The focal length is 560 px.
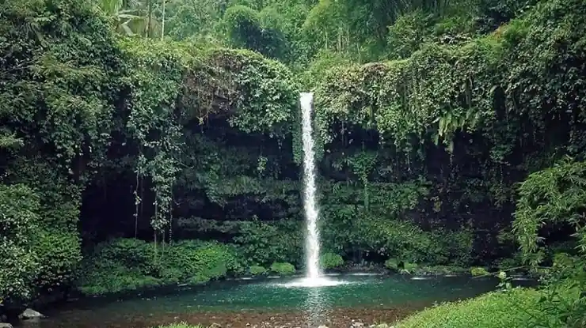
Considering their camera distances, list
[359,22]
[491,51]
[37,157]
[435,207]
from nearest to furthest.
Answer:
[37,157]
[491,51]
[435,207]
[359,22]

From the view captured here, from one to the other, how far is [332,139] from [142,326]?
10.5m

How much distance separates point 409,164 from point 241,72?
21.8 feet

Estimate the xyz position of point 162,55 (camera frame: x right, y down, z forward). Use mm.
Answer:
(-4011, -3340, 17203)

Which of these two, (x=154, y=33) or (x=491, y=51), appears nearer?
(x=491, y=51)

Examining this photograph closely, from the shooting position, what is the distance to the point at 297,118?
65.0 feet

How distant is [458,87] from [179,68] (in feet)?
28.7

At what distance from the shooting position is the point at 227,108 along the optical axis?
18.7 m

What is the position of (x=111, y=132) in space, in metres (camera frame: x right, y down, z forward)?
(-5.28, -0.92, 16.23)

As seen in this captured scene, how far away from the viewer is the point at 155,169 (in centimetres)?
1736

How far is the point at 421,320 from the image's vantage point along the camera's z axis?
8992 mm

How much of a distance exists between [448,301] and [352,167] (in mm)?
8410

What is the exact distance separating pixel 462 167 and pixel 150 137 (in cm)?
1034

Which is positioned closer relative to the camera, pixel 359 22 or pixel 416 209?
pixel 416 209

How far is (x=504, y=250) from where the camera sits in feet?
60.0

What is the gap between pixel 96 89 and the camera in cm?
1480

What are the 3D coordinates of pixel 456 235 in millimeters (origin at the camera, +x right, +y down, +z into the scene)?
(5611, 2473, 19172)

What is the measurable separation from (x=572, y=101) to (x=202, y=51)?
11.1 m

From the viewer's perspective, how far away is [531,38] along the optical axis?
14.2 m

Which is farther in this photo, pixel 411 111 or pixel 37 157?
pixel 411 111

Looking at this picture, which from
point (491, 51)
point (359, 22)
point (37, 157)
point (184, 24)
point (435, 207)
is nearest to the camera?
point (37, 157)

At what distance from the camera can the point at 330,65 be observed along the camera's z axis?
80.3 feet

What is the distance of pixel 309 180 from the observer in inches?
805
